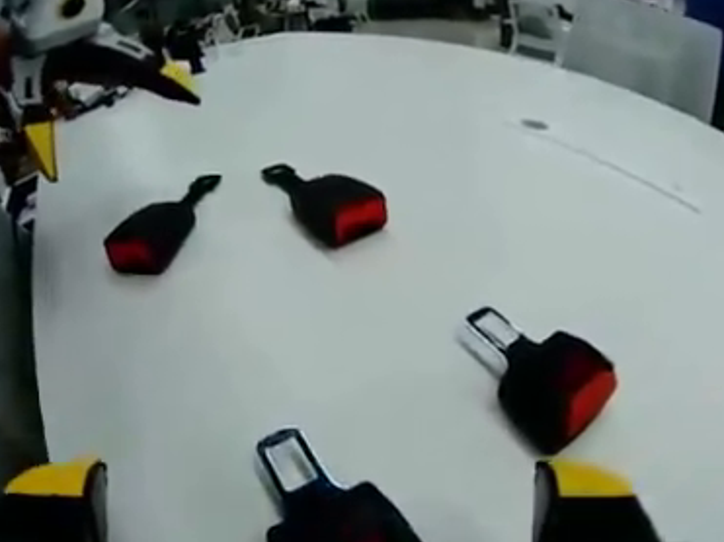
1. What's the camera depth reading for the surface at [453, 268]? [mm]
about 274 mm
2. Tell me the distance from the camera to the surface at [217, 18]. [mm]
about 4926 mm
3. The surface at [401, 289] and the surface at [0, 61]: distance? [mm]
about 384 mm
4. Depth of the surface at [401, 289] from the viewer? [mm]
about 257 mm
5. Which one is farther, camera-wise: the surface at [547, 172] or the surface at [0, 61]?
the surface at [547, 172]
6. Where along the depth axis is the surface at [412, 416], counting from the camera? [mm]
about 187 mm
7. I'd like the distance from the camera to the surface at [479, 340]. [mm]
about 224 mm
